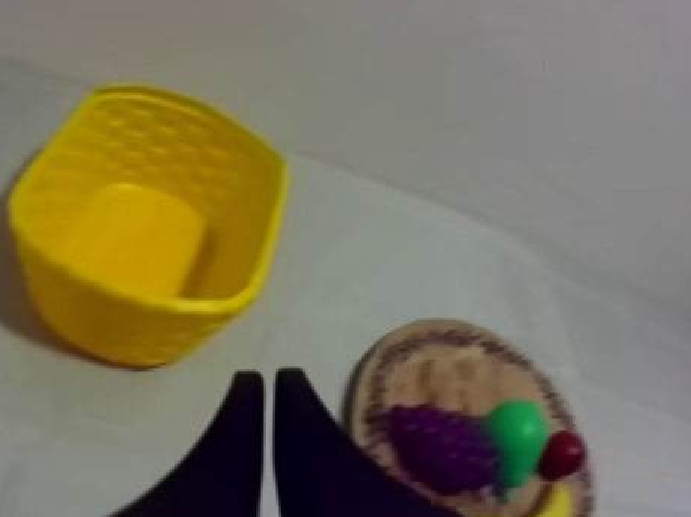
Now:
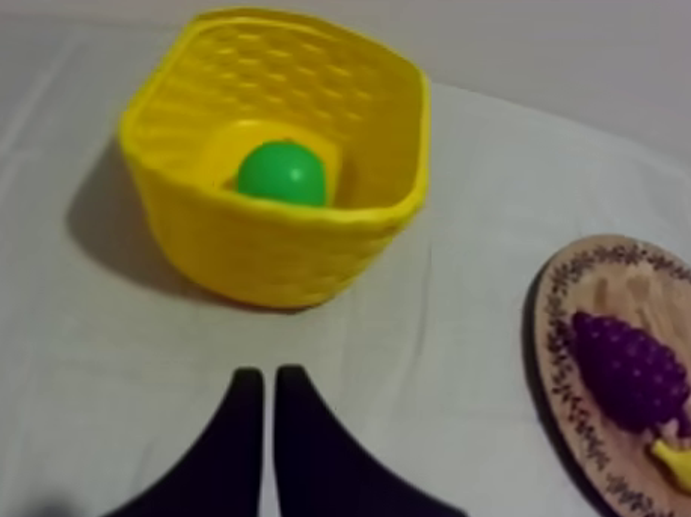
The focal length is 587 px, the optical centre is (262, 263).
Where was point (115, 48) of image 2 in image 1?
[20, 91]
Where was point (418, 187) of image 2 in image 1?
[255, 283]
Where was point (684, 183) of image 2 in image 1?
[535, 270]
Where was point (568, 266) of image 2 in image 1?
[399, 345]
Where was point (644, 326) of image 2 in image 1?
[464, 406]
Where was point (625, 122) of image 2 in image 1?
[486, 210]
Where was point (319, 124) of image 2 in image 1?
[189, 194]
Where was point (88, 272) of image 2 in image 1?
out of view
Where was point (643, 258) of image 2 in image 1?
[475, 342]
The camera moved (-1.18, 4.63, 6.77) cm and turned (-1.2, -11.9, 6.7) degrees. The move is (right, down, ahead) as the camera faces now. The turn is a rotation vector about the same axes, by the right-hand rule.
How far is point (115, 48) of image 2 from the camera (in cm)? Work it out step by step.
In image 1: (20, 91)
Lens distortion: too large to triangulate
Depth: about 58.4 cm
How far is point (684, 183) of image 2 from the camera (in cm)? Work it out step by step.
In image 1: (535, 270)
Lens distortion: too large to triangulate
Depth: about 63.6 cm
